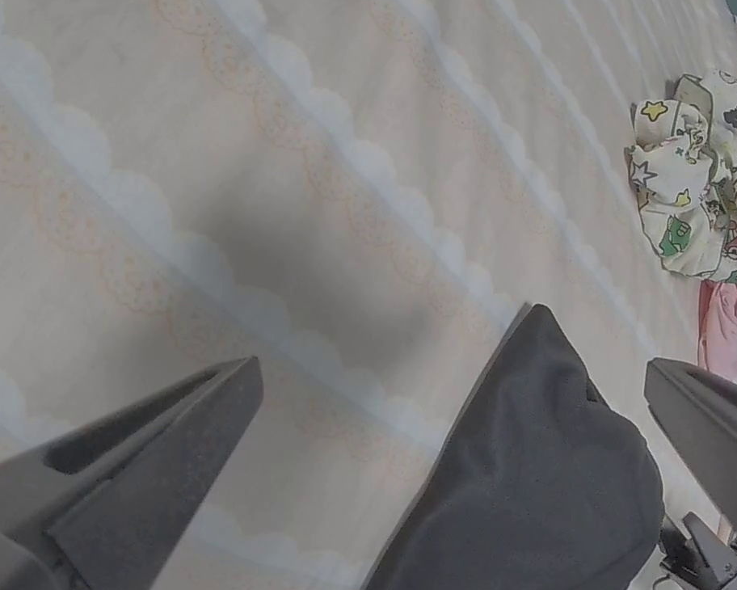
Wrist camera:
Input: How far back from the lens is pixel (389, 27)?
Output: 168 millimetres
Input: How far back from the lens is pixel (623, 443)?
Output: 265 millimetres
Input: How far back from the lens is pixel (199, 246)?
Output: 144 millimetres
